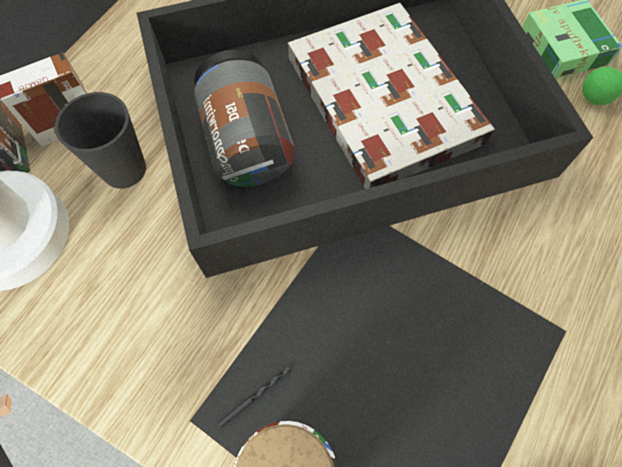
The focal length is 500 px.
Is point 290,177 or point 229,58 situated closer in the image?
point 229,58

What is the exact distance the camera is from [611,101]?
1.862 feet

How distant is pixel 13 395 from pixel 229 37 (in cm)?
90.0

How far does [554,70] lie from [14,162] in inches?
24.70

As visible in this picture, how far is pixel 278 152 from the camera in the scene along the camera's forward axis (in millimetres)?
493

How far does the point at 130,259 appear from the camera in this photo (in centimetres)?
51.3

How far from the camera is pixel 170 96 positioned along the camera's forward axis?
21.61 inches

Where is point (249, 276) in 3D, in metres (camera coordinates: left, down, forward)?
(0.063, 0.044, 0.505)

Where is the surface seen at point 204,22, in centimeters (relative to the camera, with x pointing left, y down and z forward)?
(12.5, -24.6, 57.8)

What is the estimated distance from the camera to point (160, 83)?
51.2cm

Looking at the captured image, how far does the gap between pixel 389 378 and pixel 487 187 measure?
0.220 m

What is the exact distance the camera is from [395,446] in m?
0.439

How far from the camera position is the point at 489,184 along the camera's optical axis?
0.507m

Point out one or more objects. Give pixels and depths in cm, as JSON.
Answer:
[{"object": "cup", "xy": [98, 129], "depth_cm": 52.5}, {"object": "jar", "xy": [242, 119], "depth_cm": 47.7}, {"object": "box", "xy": [571, 38], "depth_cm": 59.3}]

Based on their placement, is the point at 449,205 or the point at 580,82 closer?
the point at 449,205

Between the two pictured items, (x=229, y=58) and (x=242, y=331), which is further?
(x=229, y=58)

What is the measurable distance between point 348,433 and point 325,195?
9.48 inches

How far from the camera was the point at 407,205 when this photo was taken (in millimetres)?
493
